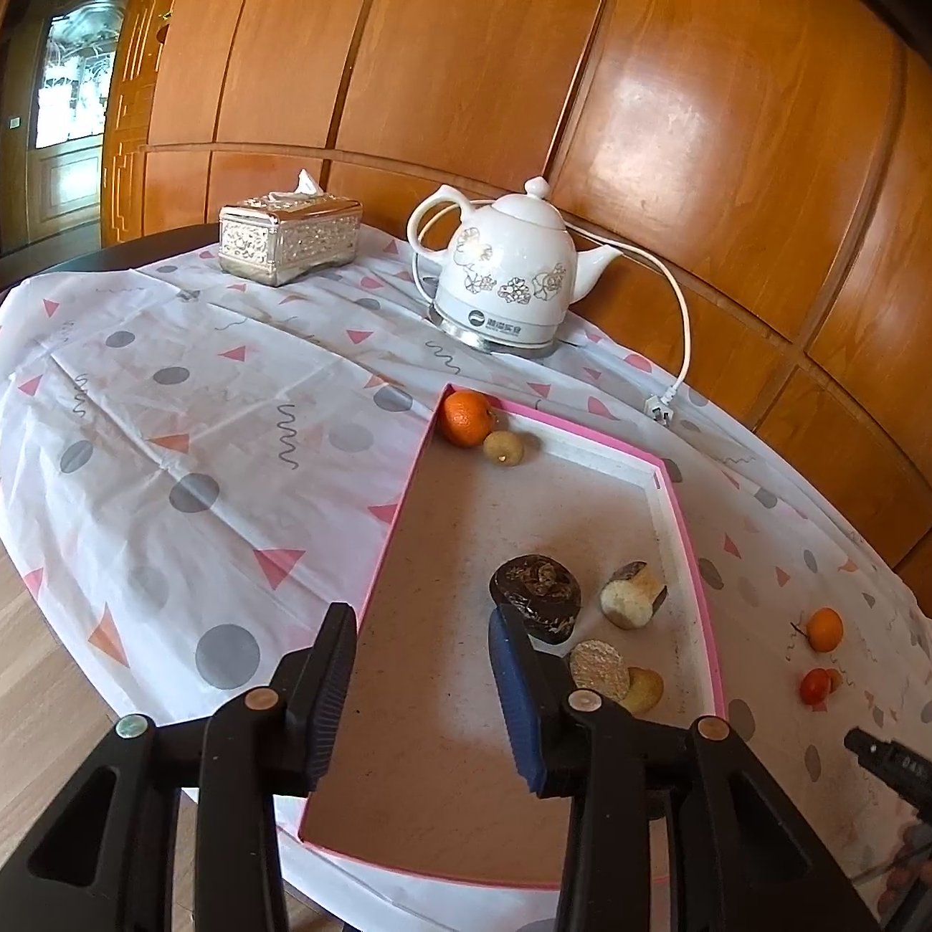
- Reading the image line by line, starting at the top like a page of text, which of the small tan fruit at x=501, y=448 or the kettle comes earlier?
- The kettle.
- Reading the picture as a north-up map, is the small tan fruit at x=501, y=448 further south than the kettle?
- Yes.
